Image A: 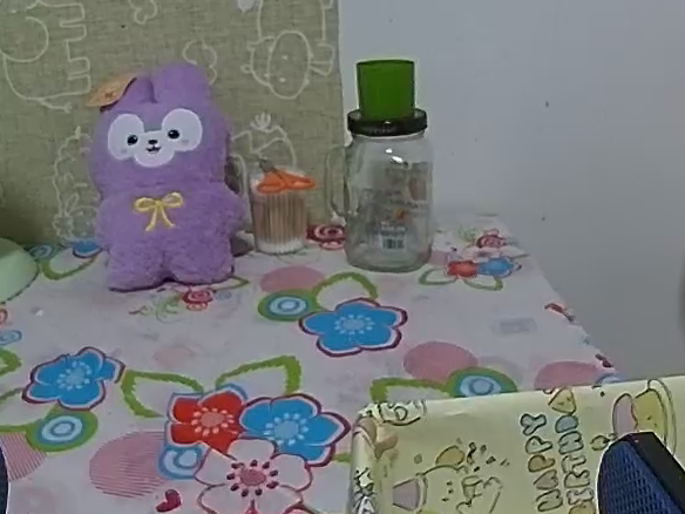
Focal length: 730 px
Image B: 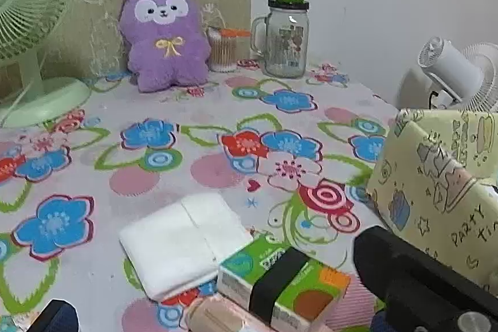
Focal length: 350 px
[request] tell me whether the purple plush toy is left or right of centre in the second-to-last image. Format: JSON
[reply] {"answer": "left"}
